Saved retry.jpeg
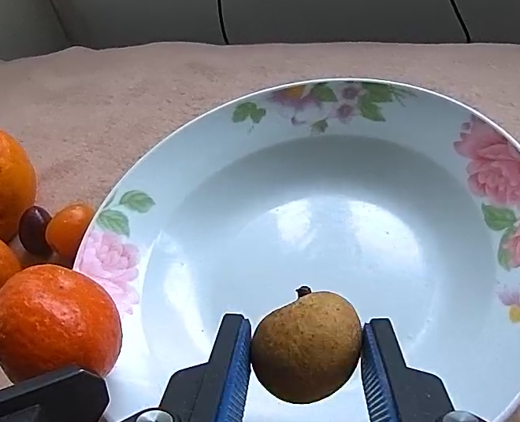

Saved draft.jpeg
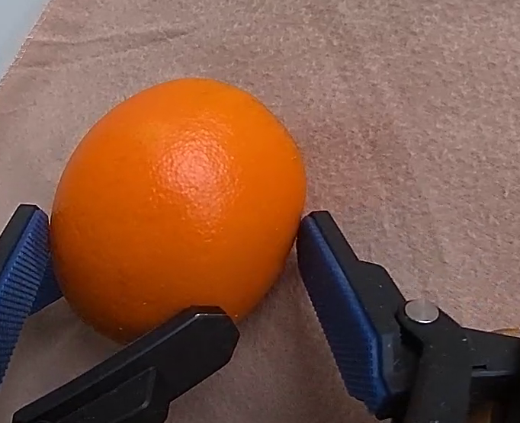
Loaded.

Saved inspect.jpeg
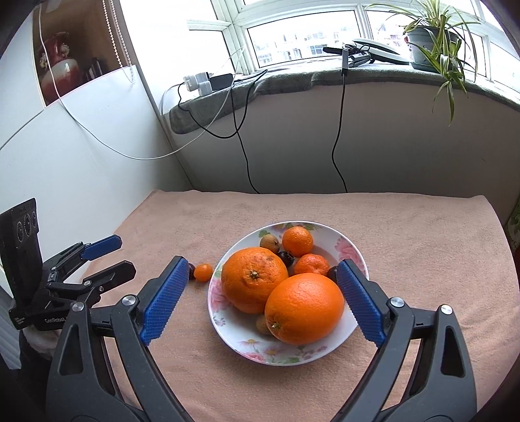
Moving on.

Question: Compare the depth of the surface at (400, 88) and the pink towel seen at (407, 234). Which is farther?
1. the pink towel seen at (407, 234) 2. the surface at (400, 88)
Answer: 2.

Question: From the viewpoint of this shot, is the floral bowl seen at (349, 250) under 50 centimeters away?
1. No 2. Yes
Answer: 2.

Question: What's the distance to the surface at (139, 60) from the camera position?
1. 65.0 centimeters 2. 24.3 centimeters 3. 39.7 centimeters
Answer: 3.

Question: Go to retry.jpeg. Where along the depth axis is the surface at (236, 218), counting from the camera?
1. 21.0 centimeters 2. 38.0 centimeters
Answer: 1.

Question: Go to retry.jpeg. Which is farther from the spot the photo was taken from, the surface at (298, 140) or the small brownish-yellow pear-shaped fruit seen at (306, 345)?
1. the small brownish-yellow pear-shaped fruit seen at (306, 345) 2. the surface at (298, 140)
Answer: 2.

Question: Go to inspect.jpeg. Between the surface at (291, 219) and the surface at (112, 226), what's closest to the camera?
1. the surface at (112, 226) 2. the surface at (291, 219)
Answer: 2.

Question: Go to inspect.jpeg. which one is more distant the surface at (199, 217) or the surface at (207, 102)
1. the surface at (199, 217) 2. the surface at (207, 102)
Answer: 2.

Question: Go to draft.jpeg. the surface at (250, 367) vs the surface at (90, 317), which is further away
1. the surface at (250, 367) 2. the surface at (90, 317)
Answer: 1.

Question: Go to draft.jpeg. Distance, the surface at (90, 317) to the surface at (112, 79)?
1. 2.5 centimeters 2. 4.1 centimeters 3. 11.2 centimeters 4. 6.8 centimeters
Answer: 3.

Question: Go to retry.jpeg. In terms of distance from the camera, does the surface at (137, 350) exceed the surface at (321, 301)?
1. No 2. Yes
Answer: 2.

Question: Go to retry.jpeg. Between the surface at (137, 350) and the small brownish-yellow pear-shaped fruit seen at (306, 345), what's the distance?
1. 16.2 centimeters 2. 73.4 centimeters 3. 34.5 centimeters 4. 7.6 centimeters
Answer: 4.

